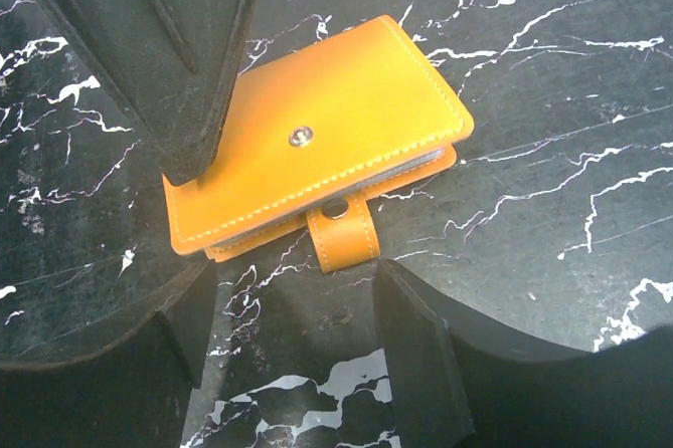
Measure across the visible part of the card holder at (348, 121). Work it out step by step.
Real span ≈ 10.4 cm
Edges: (235, 257), (410, 40)
Apparent span = √((410 - 235)² + (257 - 40)²) = 279 px
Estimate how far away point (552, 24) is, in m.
0.179
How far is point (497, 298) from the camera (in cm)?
15.0
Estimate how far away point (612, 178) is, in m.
0.155
